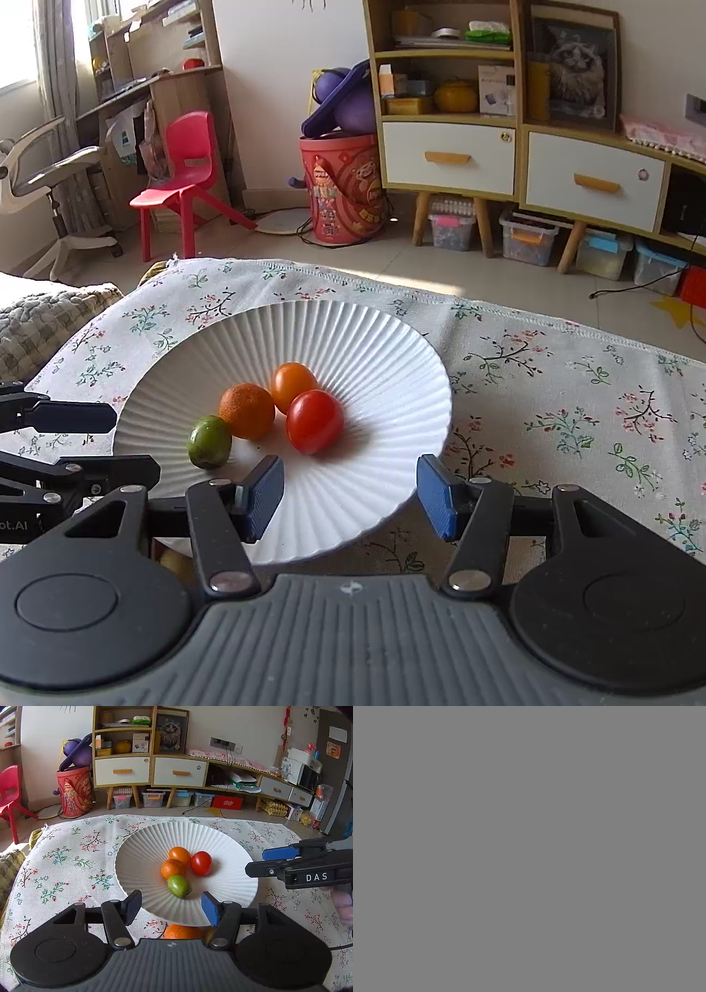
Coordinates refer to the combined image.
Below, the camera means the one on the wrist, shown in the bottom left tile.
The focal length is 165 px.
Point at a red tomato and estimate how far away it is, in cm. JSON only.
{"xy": [201, 863], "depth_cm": 24.4}
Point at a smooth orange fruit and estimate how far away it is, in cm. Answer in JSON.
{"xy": [179, 854], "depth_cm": 25.6}
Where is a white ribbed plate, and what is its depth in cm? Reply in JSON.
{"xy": [141, 860], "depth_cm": 24.9}
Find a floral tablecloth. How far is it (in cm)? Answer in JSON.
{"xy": [66, 860], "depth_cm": 24.9}
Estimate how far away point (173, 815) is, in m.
1.130
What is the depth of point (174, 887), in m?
0.203
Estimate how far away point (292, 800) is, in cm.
133.0
